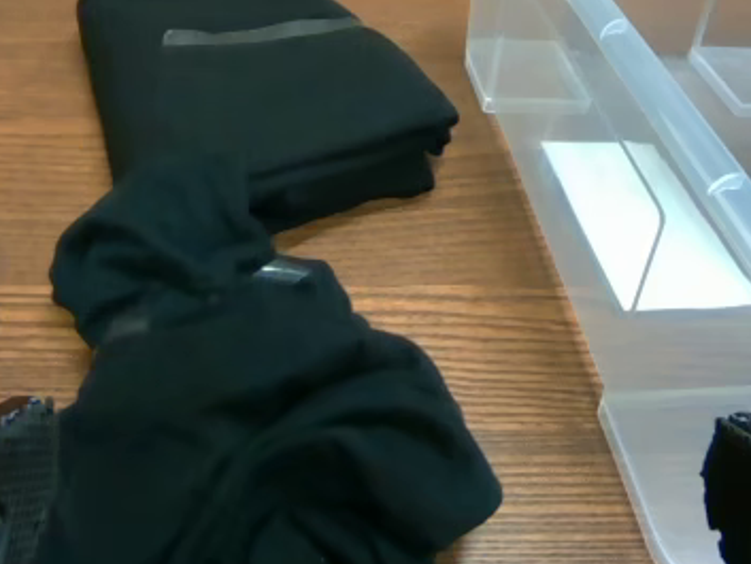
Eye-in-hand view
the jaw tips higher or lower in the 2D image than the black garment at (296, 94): lower
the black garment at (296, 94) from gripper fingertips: 10 inches
